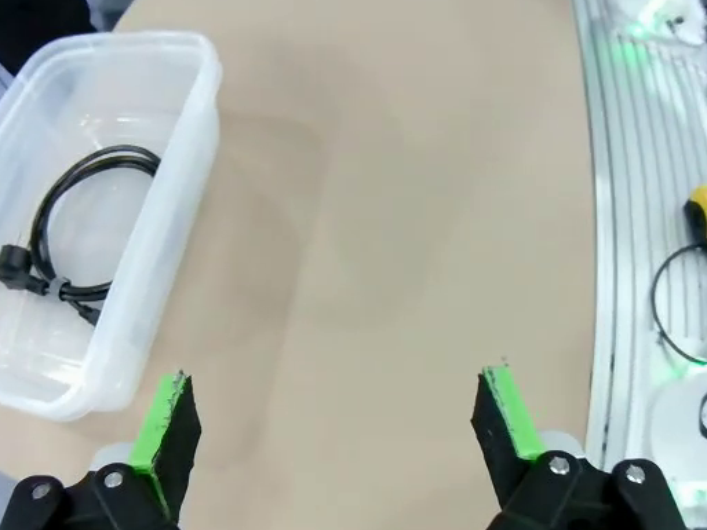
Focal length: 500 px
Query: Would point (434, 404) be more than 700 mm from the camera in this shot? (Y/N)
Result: N
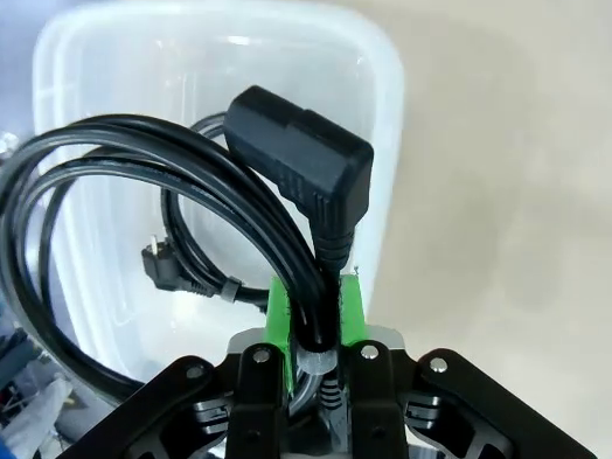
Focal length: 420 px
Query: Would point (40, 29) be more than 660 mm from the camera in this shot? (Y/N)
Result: Y
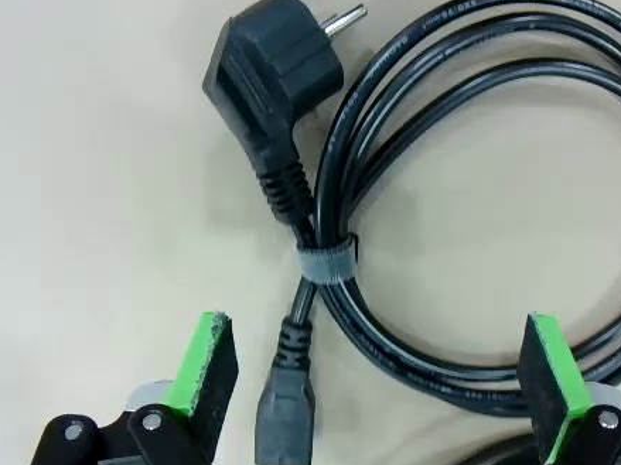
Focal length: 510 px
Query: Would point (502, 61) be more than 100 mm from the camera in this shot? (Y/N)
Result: Y
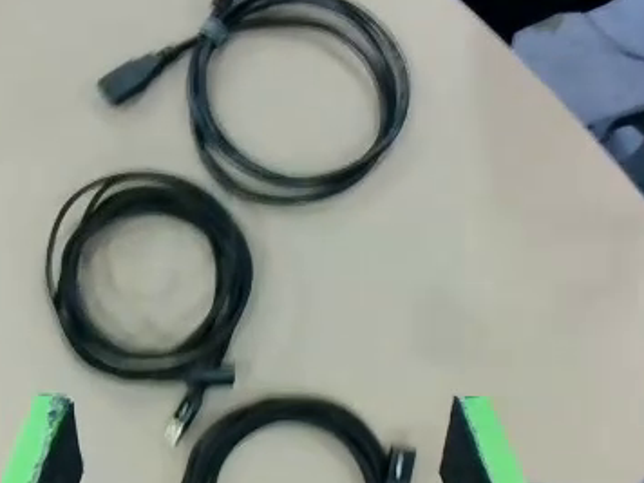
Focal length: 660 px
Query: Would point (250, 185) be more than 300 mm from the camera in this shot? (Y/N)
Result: Y
